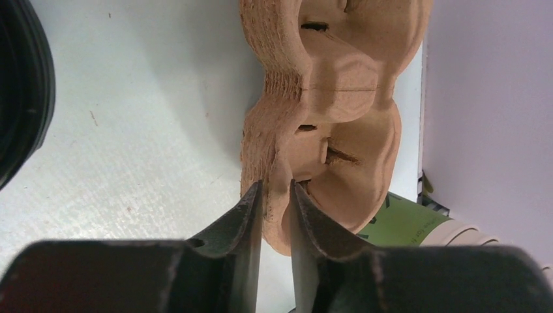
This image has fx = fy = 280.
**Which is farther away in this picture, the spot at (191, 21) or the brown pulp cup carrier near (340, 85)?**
The spot at (191, 21)

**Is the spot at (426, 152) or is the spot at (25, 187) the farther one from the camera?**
The spot at (426, 152)

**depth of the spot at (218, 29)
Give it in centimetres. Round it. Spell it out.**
Eighteen centimetres

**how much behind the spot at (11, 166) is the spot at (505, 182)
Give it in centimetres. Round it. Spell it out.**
Twenty centimetres

